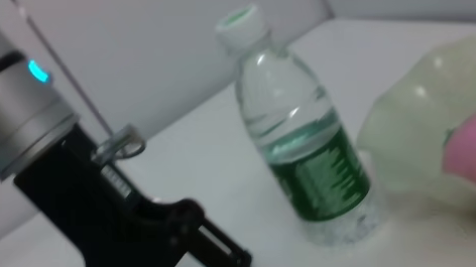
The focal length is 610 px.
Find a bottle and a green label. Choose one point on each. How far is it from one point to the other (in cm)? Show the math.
Bottle: pixel (293, 126), depth ≈ 39.0 cm
Green label: pixel (325, 183), depth ≈ 40.3 cm
Difference across the image ≈ 4.3 cm
Depth difference = 40.3 - 39.0 = 1.3 cm
Total distance = √(difference across the image² + depth difference²) = √(4.3² + 1.3²) = 4.5 cm
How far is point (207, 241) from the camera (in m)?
0.373
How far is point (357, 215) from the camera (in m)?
0.420
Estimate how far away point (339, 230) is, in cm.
42.3
